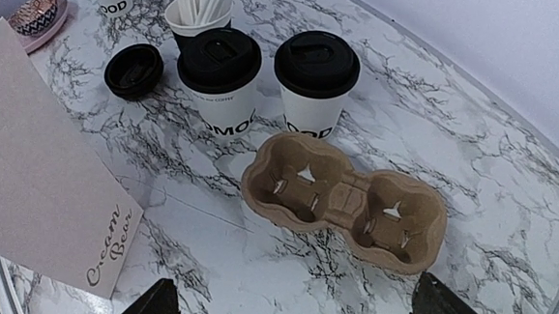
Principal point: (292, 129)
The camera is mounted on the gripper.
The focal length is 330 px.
**Locate the black lid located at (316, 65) in 3D relative to the camera. Output x, y, z in cm, where the axes are x right, y up, z backward.**
2.3, 6.3, -32.0

